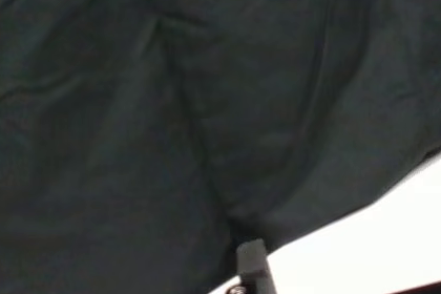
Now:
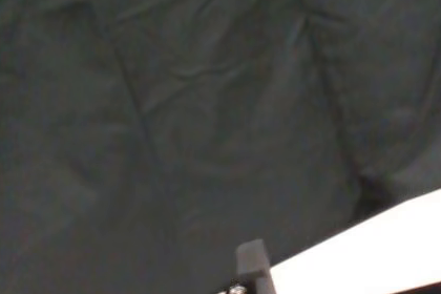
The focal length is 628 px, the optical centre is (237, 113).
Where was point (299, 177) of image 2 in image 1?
[155, 226]
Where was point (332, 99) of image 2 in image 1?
[193, 123]
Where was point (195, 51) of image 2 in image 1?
[3, 62]
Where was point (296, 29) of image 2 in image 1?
[146, 35]
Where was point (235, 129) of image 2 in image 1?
[66, 168]
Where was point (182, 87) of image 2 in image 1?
out of view
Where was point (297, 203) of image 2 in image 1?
[153, 259]
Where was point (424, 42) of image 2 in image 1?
[300, 52]
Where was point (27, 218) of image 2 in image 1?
out of view
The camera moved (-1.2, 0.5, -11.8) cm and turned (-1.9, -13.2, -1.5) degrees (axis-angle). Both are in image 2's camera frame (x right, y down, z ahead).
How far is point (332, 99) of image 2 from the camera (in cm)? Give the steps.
Same point in image 1: (193, 123)
Lens distortion: small
Without the rotation = (193, 123) rotated by (1.9, 13.2, 1.5) degrees = (339, 103)
Shift in x = 339 - 332 = 7 px, too small to triangulate
Estimated depth ≈ 55.5 cm
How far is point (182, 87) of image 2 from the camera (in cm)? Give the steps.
Same point in image 1: out of view, so can't triangulate
Estimated depth ≈ 48.3 cm
